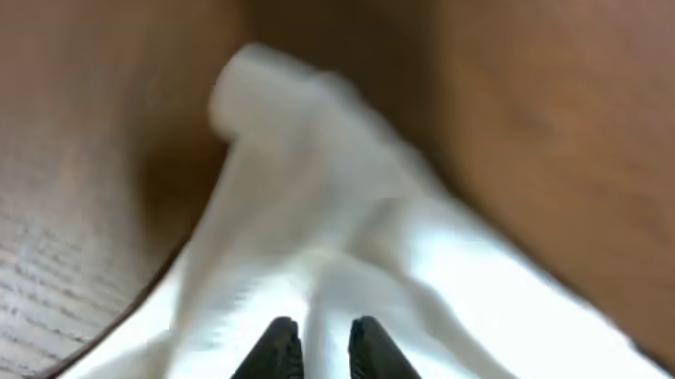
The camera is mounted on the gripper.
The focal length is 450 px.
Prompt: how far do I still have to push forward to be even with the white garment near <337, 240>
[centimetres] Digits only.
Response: 5.6

